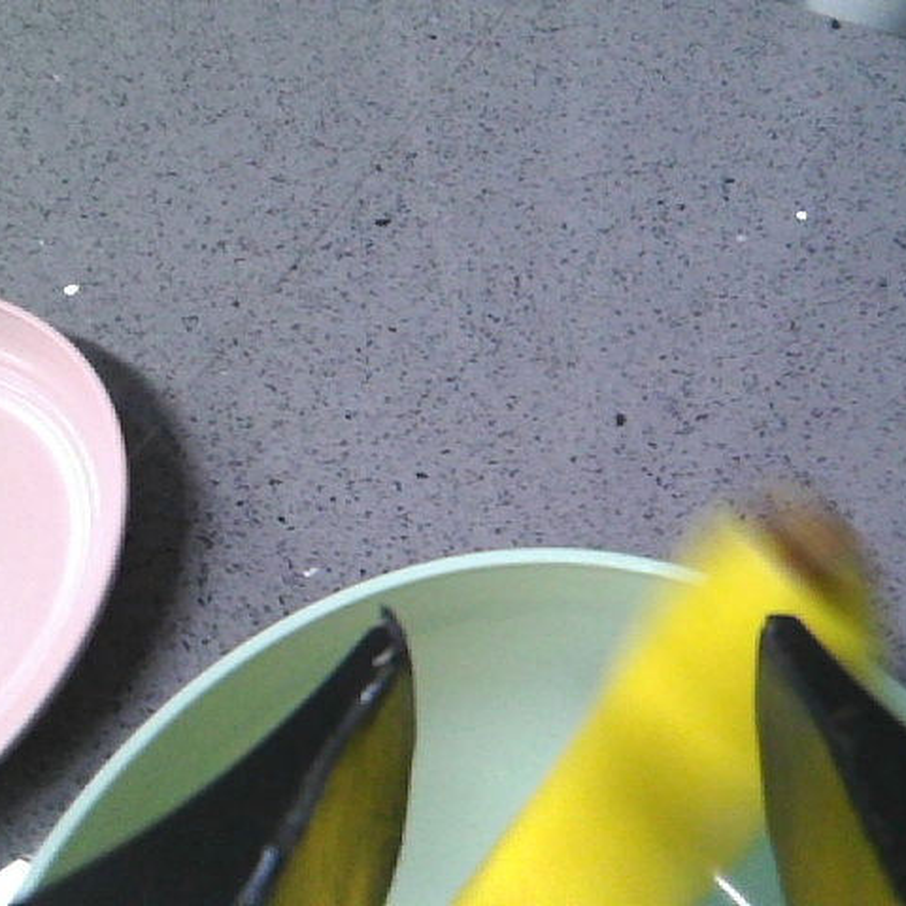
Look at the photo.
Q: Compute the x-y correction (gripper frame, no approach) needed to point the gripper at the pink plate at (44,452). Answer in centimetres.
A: It's 17.2 cm left and 4.2 cm down in the gripper's frame.
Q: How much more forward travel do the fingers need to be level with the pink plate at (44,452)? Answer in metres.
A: 0.188 m along the approach axis.
